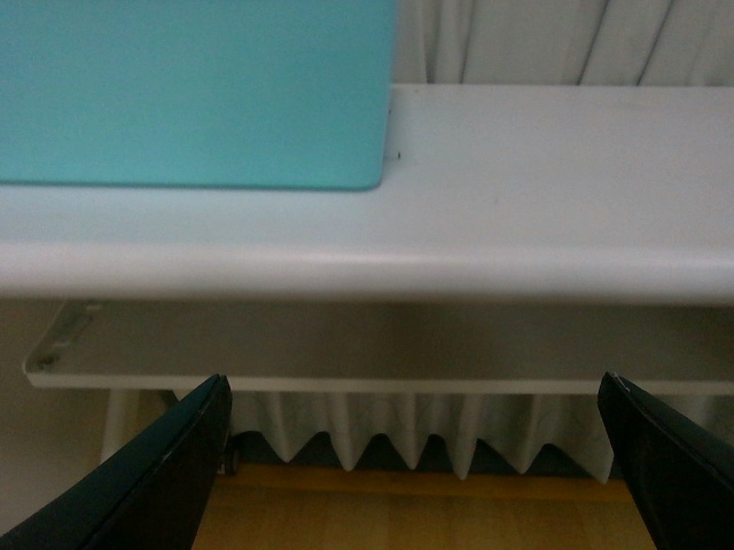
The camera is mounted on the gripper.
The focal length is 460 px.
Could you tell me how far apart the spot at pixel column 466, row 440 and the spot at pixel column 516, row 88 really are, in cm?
61.4 cm.
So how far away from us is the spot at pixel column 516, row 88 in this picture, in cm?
55.3 cm.
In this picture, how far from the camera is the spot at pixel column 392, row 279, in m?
0.215 m.
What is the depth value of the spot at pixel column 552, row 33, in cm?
51.6 cm.
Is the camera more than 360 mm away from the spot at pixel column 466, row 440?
Yes.
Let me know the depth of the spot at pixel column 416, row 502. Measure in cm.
87.9 cm.
